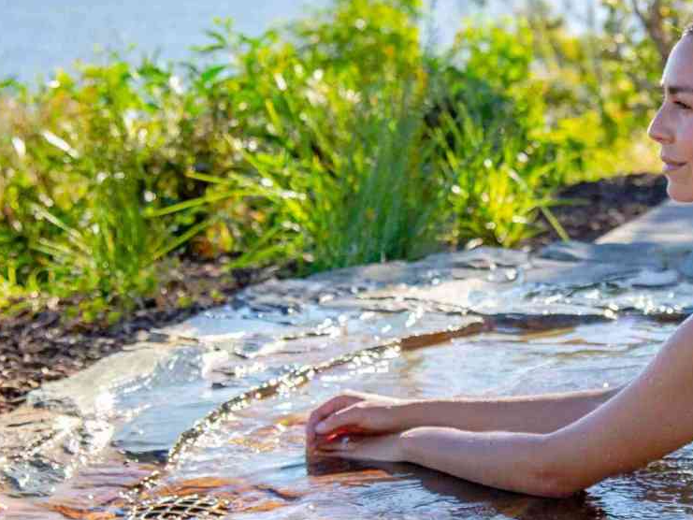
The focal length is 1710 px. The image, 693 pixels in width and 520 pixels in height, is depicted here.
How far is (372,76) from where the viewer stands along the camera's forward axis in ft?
26.7

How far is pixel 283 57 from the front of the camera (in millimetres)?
8578

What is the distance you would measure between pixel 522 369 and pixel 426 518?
3.72ft

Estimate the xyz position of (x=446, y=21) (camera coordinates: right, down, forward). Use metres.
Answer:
(0.60, -1.43, 10.27)

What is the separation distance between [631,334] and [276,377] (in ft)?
3.46

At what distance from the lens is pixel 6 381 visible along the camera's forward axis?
15.5 ft

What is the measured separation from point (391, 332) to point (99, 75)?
3845 mm

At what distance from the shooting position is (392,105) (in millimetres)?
6632

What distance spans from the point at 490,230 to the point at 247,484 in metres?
3.15

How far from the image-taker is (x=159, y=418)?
4240 millimetres

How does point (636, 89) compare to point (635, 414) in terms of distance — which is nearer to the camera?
point (635, 414)

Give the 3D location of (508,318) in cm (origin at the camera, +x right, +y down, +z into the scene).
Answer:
(48, 18, 513)

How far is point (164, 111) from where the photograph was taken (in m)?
8.13

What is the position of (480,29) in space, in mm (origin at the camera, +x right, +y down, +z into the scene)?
(732, -1270, 9399)

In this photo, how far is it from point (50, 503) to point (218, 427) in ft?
1.90

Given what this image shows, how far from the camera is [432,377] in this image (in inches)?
180

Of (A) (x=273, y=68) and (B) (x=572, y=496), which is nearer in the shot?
(B) (x=572, y=496)

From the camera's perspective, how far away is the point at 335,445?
3926 mm

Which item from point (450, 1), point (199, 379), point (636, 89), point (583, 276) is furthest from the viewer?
point (450, 1)

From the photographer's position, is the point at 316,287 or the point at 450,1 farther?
the point at 450,1

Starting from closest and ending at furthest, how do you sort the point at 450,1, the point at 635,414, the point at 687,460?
the point at 635,414
the point at 687,460
the point at 450,1

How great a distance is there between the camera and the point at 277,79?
7.68 metres

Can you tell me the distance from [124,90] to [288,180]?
4.60 feet
